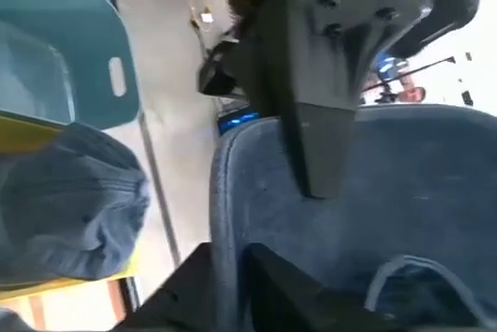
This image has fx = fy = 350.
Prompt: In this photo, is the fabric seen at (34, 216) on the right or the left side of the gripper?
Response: Left

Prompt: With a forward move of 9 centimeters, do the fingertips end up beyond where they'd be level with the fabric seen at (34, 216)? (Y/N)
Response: N

